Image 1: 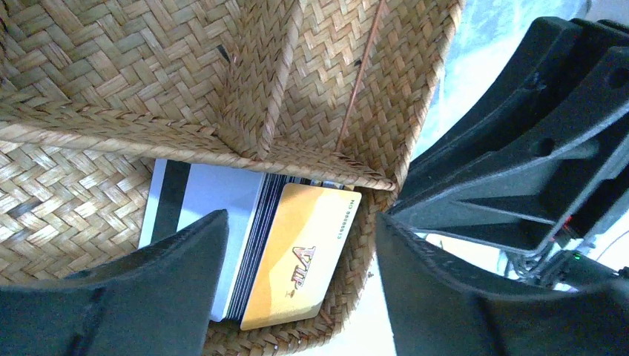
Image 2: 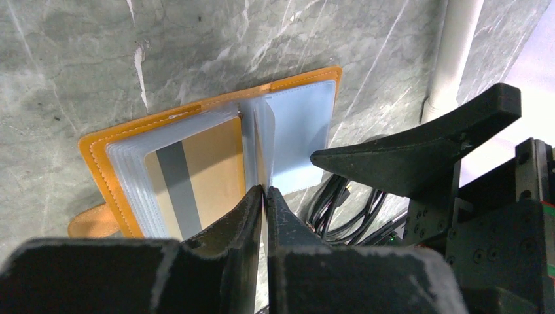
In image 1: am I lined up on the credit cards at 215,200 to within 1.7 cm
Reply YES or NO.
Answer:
NO
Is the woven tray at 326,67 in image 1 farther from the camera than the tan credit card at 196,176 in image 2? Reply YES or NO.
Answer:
YES
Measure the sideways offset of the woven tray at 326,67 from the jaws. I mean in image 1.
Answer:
1.3 cm to the right
